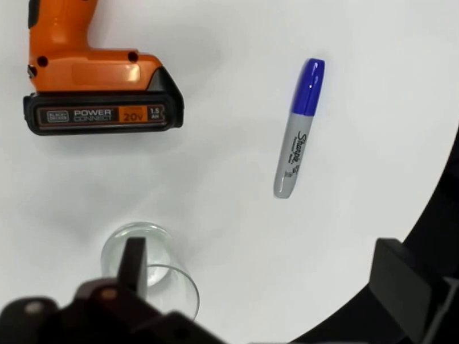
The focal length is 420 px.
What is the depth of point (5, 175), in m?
0.367
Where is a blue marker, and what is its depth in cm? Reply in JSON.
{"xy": [311, 78], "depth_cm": 37.4}
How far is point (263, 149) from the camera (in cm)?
40.9
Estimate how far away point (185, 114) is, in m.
0.380
